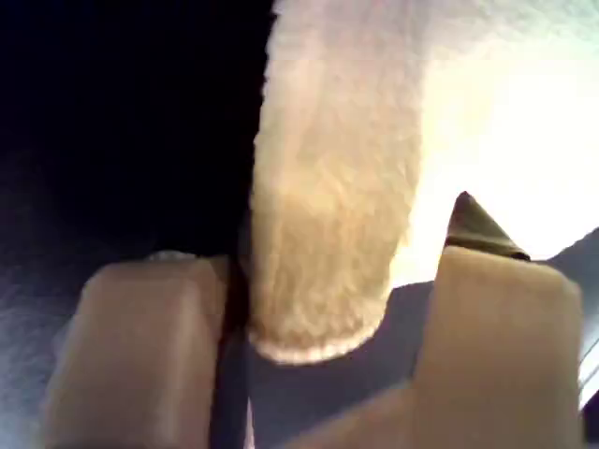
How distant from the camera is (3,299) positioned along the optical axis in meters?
0.150
